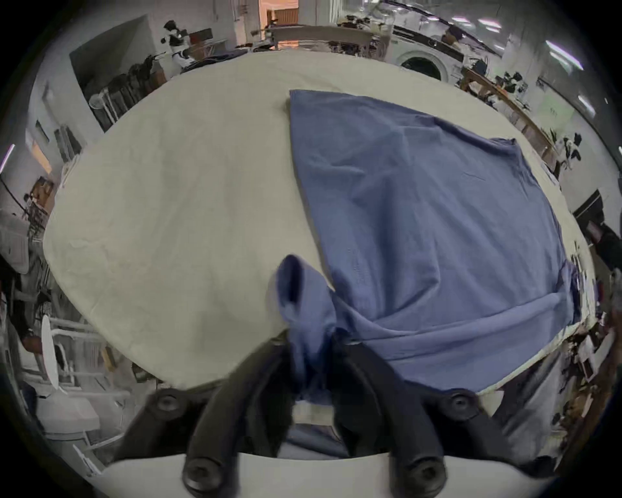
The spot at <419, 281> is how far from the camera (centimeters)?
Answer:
15.4 cm
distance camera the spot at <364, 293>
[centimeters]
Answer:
14.8 cm
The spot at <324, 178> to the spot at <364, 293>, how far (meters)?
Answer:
0.109 m
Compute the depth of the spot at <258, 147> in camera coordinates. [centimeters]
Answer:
16.7 cm
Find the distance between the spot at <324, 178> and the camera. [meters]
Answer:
0.162 m
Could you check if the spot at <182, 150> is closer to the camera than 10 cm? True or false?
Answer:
false
